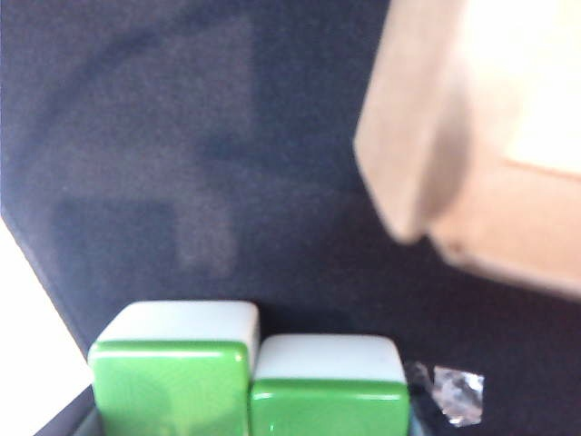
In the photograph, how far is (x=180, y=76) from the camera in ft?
0.289

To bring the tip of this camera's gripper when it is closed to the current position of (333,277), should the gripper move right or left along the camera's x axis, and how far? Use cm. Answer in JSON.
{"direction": "right", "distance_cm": 1.8}

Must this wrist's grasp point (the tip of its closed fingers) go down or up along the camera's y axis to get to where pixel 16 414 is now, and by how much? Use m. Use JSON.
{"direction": "down", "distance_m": 0.022}

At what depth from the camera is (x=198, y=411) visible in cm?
8.7

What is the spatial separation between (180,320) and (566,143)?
0.090 m

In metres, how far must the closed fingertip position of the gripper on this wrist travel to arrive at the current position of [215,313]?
0.019

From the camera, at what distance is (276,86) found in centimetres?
8.7

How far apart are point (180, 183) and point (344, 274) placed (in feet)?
0.146

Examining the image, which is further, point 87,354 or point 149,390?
point 87,354

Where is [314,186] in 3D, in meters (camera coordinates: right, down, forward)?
(0.004, -0.007, 0.093)

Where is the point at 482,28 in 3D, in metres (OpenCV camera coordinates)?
(0.035, -0.037, 0.080)

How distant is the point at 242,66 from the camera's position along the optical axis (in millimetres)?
86

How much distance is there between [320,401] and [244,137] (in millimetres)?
58

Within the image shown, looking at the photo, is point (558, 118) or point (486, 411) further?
point (486, 411)

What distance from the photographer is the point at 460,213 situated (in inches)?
3.63

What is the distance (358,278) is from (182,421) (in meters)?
0.050

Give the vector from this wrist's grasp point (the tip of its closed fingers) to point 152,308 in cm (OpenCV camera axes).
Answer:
(-2.6, -1.7, 0.4)

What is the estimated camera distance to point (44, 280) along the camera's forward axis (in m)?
0.107

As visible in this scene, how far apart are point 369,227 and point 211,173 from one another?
38 millimetres

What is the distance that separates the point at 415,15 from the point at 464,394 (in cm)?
9.2

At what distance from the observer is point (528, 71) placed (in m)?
0.081

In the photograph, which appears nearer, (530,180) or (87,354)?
(530,180)

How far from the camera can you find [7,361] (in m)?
0.119

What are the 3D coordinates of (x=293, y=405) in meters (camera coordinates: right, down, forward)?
(-0.001, 0.039, 0.086)

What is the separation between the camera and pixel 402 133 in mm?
86
